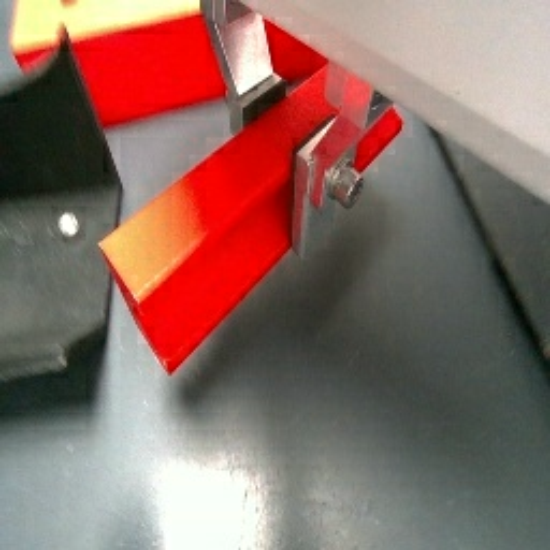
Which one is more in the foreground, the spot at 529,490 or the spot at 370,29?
The spot at 370,29.
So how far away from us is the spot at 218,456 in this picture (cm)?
14.1 centimeters.
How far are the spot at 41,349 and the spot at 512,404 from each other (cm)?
19.8 centimeters.
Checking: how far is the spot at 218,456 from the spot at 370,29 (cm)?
12.7 centimeters.
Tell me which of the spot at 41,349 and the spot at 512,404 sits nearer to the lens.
The spot at 41,349.
